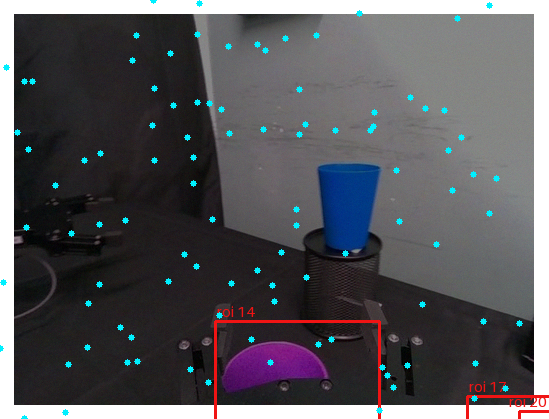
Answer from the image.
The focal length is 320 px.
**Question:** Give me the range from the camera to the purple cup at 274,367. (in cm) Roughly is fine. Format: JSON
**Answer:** {"value_cm": 22}

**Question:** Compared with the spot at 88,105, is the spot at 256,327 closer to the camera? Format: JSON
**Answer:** {"value": true}

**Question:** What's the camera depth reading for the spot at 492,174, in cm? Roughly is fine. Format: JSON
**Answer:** {"value_cm": 57}

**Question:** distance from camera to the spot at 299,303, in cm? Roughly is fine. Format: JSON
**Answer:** {"value_cm": 41}

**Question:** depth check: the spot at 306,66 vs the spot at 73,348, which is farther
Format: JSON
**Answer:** {"value": "spot at 306,66"}

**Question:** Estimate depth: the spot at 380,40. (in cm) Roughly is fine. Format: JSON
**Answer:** {"value_cm": 64}

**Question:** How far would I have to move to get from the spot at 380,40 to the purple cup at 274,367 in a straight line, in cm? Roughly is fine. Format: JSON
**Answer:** {"value_cm": 66}

